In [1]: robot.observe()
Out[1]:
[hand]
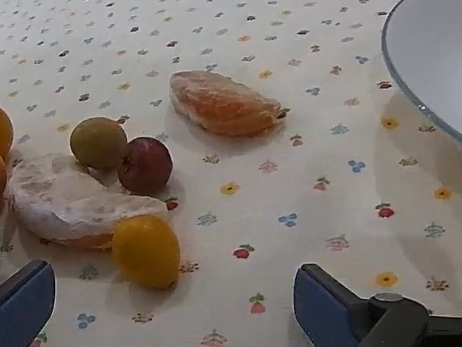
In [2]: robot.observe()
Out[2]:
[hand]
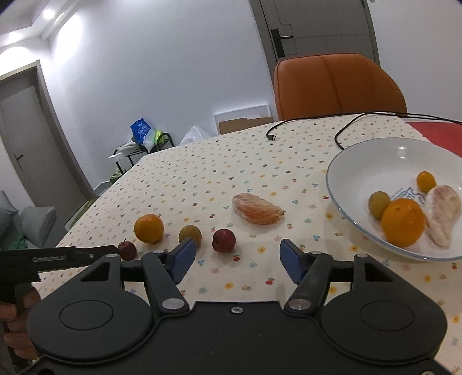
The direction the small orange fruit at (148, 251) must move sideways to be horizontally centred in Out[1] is right.
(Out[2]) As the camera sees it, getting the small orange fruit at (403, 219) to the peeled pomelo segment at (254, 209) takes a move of 111mm to the left, 3mm up and 93mm forward.
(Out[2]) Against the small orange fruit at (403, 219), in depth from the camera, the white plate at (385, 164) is farther.
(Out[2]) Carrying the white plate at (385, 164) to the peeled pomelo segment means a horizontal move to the left in the frame.
